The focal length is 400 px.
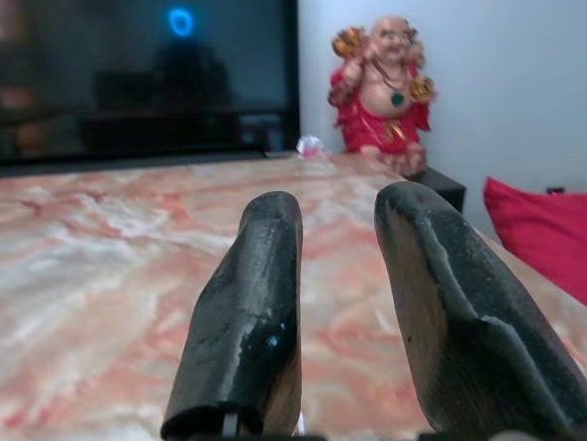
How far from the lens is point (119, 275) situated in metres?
0.40

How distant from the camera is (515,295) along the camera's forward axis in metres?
0.06

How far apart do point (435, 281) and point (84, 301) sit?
1.208 ft

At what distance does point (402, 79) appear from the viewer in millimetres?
1144

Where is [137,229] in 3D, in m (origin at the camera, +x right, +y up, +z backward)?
(-0.200, -0.011, -0.504)

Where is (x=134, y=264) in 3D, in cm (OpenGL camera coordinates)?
(-17.0, -4.6, -42.0)

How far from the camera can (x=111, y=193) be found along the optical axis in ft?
2.12

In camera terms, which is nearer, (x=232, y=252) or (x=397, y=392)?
(x=232, y=252)

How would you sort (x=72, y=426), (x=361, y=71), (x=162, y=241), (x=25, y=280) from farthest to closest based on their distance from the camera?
(x=361, y=71) → (x=162, y=241) → (x=25, y=280) → (x=72, y=426)

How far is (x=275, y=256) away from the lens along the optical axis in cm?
6.9

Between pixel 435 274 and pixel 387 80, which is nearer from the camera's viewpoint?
pixel 435 274

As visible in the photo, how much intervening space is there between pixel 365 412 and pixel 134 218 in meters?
0.41

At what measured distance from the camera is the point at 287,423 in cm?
7.2

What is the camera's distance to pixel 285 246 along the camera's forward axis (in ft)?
0.24

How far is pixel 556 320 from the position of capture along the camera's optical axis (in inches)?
12.66

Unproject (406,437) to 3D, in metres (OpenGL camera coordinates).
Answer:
(0.063, -0.122, -0.223)

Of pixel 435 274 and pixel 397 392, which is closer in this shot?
pixel 435 274

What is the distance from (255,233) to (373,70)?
116.5 centimetres

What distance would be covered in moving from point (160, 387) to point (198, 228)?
0.26 metres

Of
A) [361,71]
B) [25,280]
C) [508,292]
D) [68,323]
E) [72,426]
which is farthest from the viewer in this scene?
[361,71]

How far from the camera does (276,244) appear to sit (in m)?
0.07

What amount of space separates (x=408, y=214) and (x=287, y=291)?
1.29 inches

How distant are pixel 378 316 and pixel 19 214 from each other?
0.54 metres
